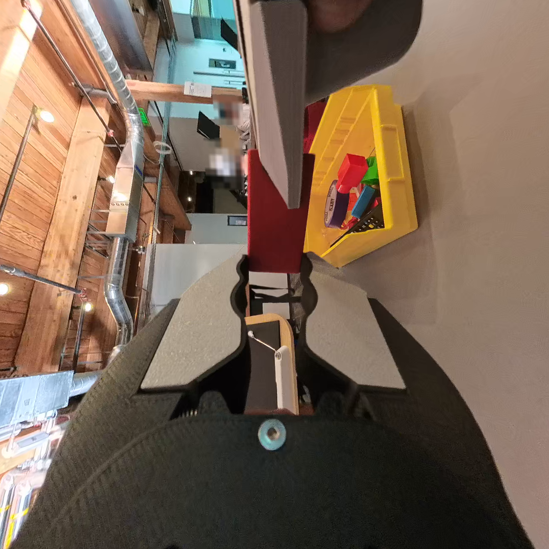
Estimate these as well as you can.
Give me the range from the camera to the spot at (255, 402).
A: 23 centimeters
B: 41 centimeters
=> B
Say whether the spot at (437, 293) is located less than 20 centimeters from the camera that shot this.
A: No
B: Yes
=> A
What is the depth value of the spot at (3, 9)?
A: 225 centimeters
B: 154 centimeters
=> A
quick q: the spot at (258, 130) farther from cam than the spot at (124, 2)?
A: No
B: Yes
=> A
Quick one: depth of the spot at (30, 136)?
A: 93 centimeters
B: 159 centimeters
C: 462 centimeters
D: 271 centimeters
=> D
Report the point-to-point distance between the spot at (30, 136) and the spot at (3, 9).
A: 166 centimeters
B: 109 centimeters
=> B
How far is the spot at (32, 282) from me, looking through this camera?
A: 594 centimeters
B: 272 centimeters
=> B
